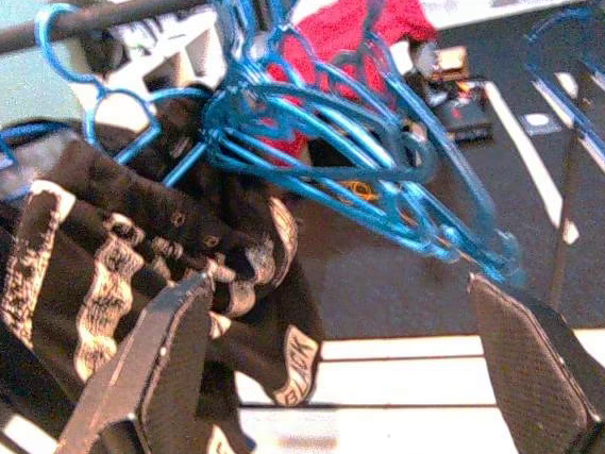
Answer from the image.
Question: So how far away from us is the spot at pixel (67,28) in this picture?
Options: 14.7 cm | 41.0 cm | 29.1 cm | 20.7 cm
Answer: 29.1 cm

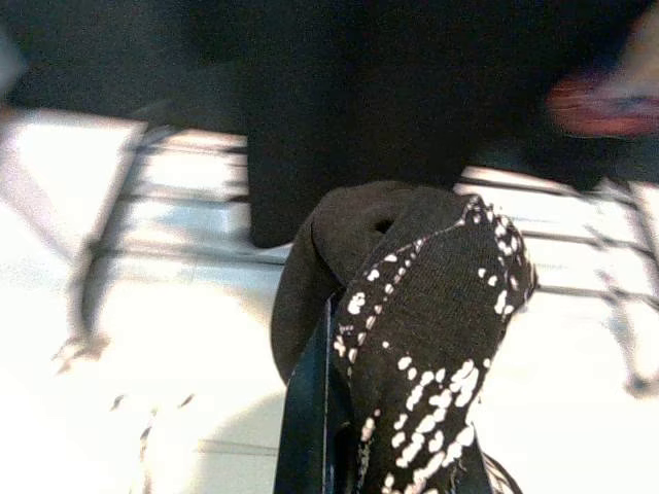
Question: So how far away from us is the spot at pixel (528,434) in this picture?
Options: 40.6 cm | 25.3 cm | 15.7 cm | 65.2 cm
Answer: 65.2 cm

